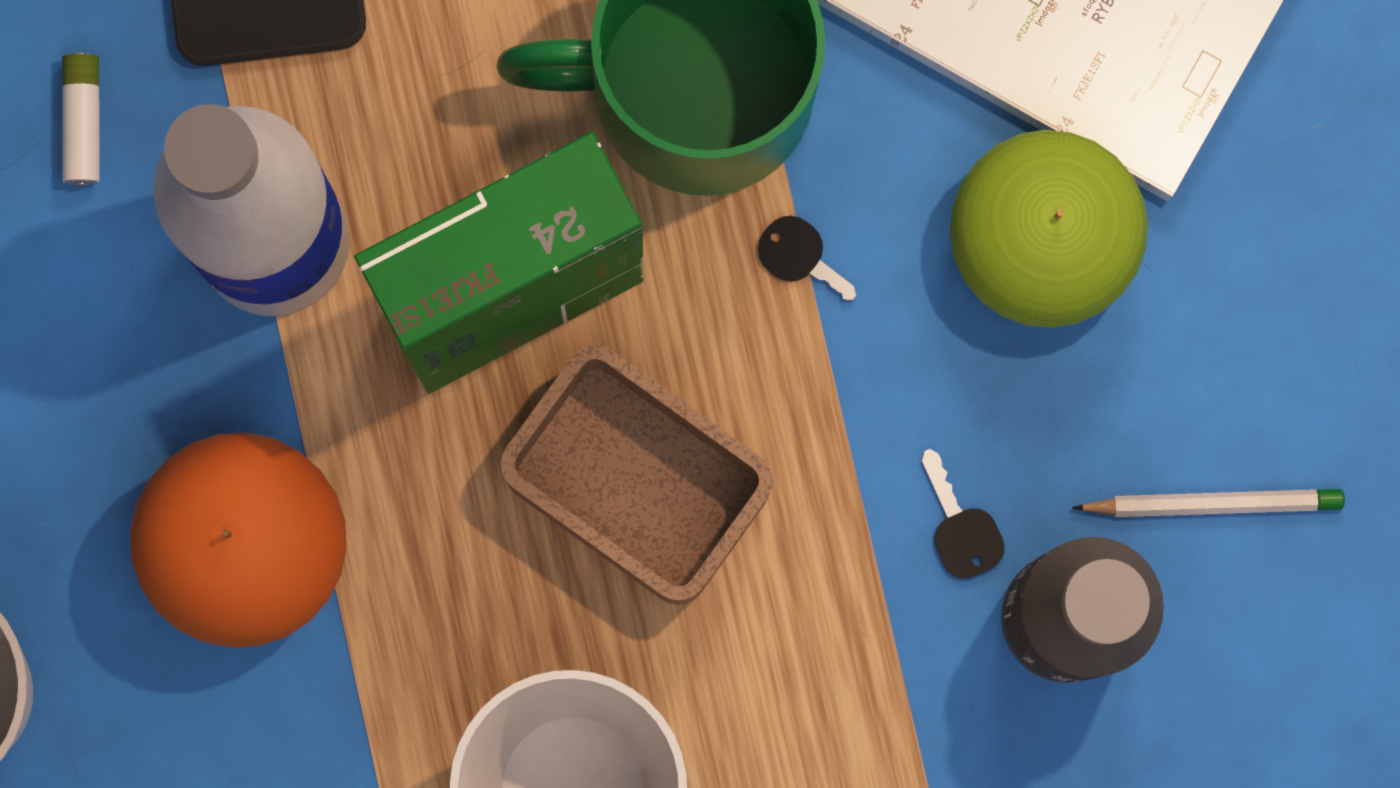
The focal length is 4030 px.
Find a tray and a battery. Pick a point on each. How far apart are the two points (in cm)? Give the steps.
Tray: pixel (636, 474), depth ≈ 157.0 cm
Battery: pixel (80, 119), depth ≈ 157.0 cm
Gap in the image plane ≈ 25.7 cm
Depth gap = 157.0 - 157.0 = 0.0 cm
Distance = √(gap in the image plane² + depth gap²) = √(25.7² + 0.0²) = 25.7 cm
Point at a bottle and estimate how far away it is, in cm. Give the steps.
Position in the image: (251, 208)
Edges: (188, 260), (313, 153)
Size in the image = √((313 - 188)² + (260 - 153)²) = 165 px
Real size ≈ 5.9 cm
Depth = focal length × real size / size in the image = 4030 × 5.9 / 165 = 144.1 cm
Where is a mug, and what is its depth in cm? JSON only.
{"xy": [690, 84], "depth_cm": 158.4}
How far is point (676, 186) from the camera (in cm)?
157.0
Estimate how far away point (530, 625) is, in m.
1.567
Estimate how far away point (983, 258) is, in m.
1.527
